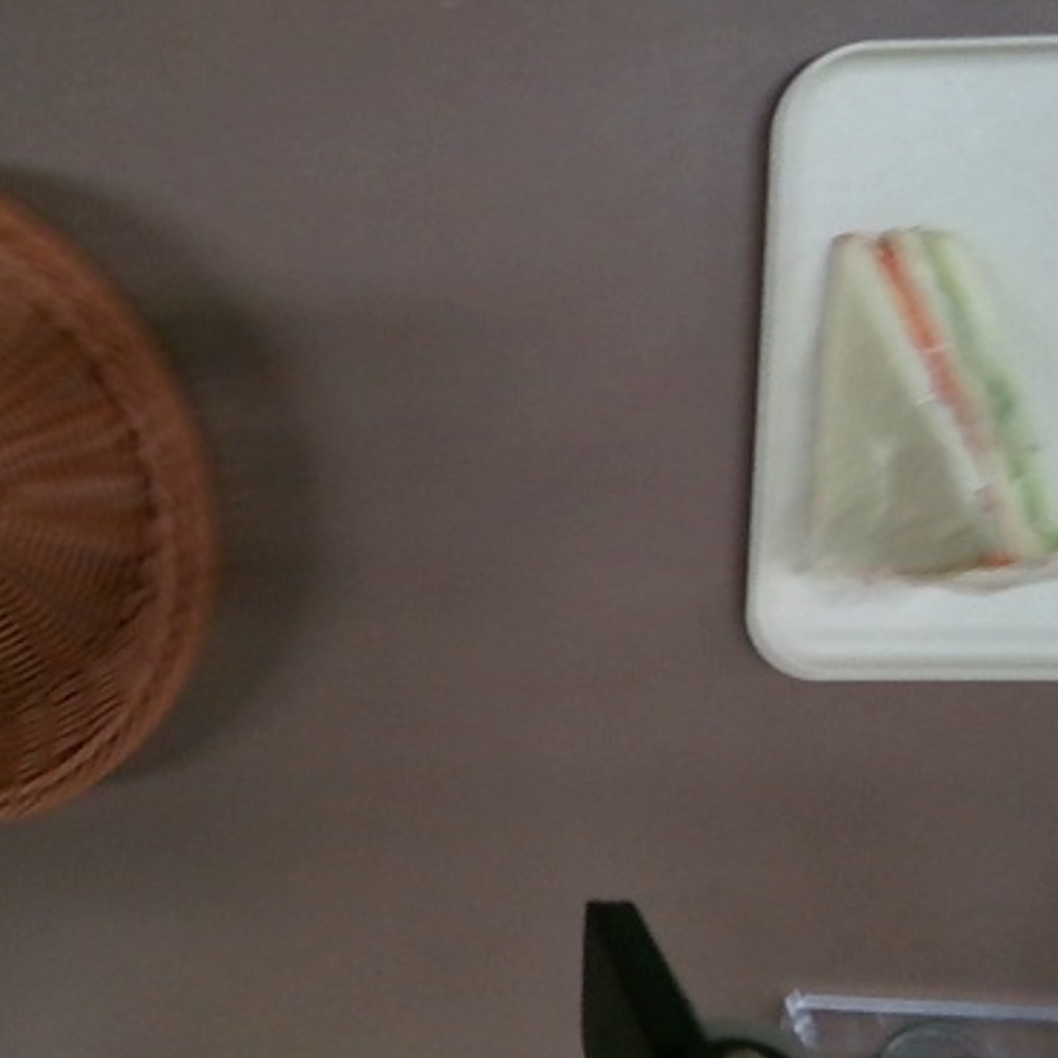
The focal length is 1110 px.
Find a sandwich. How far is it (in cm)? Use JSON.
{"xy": [930, 418], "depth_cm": 43.9}
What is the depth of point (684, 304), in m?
0.464
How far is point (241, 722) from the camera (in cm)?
53.3
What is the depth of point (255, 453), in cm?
49.6
